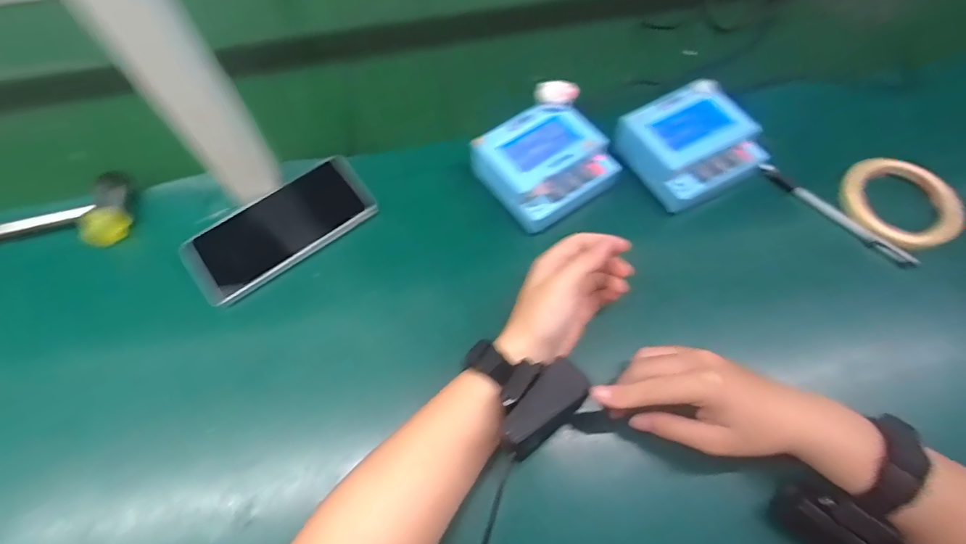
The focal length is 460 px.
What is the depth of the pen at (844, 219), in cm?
43.0
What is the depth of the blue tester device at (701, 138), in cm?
44.5
